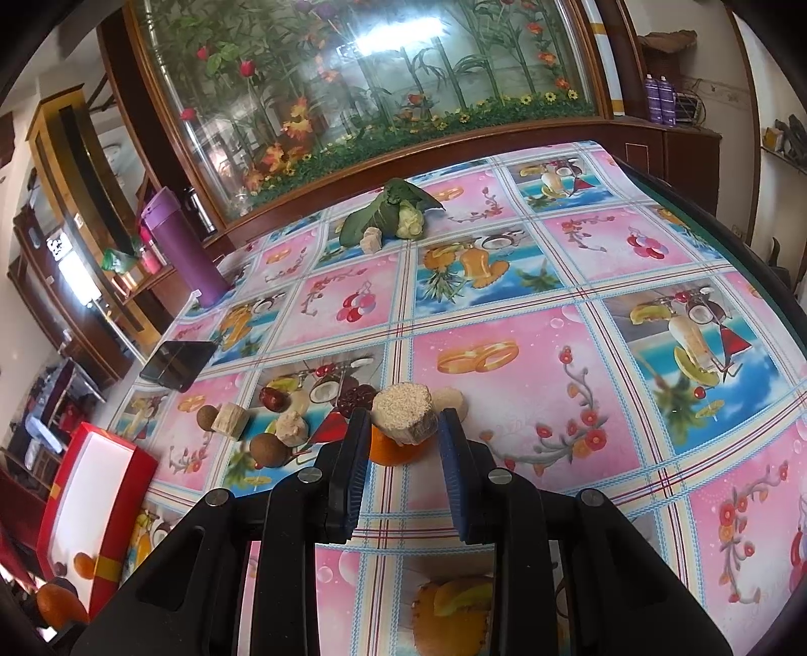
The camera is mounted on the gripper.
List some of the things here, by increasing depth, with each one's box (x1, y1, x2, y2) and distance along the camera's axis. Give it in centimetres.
orange fruit: [369, 425, 430, 466], 14.9 cm
brown round fruit: [249, 433, 292, 468], 17.8 cm
beige cube: [211, 402, 250, 440], 20.8 cm
brown round fruit: [259, 387, 289, 413], 21.7 cm
brown round fruit: [196, 405, 219, 432], 22.6 cm
cauliflower: [395, 200, 424, 239], 34.0 cm
purple bottle: [142, 187, 230, 307], 35.9 cm
green leaf: [339, 193, 385, 248], 39.4 cm

